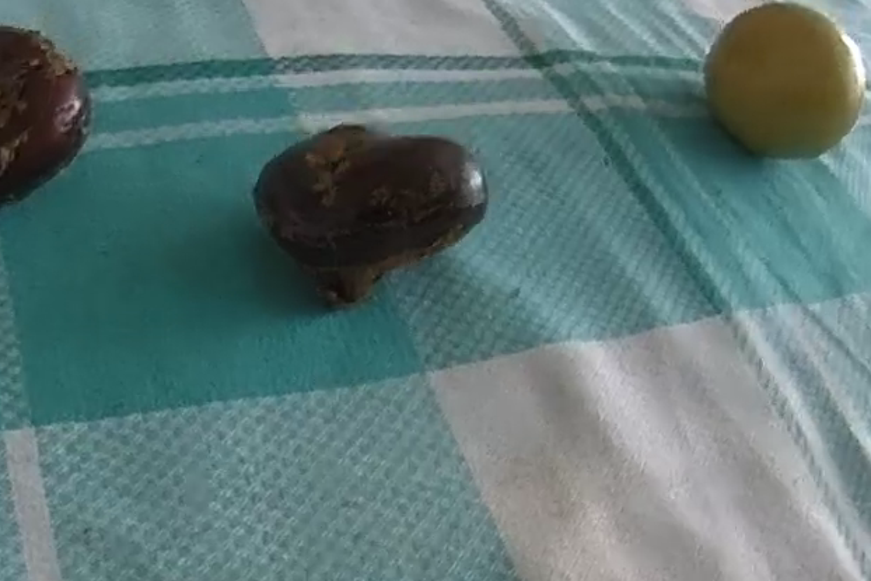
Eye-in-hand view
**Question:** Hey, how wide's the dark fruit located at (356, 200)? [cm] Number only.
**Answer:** 3.7

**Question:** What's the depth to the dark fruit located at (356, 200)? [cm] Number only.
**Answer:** 14.7

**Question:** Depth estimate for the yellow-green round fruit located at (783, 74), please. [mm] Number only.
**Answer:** 210

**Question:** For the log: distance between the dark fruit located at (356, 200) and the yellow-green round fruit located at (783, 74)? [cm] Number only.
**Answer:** 15.2

